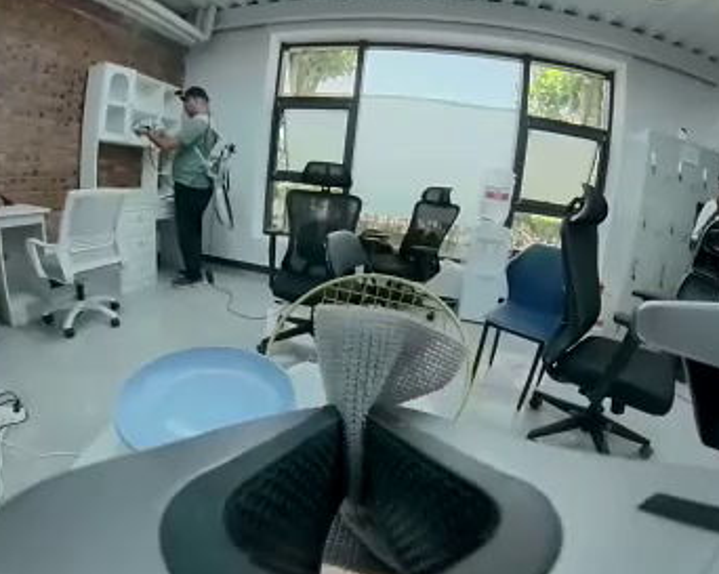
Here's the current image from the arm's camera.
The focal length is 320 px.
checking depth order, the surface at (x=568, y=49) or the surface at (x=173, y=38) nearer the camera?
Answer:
the surface at (x=568, y=49)
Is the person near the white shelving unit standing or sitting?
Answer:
The person is standing.
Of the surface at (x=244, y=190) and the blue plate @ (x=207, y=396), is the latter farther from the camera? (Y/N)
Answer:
N
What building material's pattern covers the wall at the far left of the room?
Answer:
Brick
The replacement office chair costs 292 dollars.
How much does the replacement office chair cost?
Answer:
The replacement office chair costs 292 dollars.
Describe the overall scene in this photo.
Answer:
A bright office-like room has large dark-framed windows, several office chairs and white furniture. A person in a cap stands by a shelving unit at the back left. In the foreground, a gripper holds a light textured cloth near a round blue dish on a pale surface.
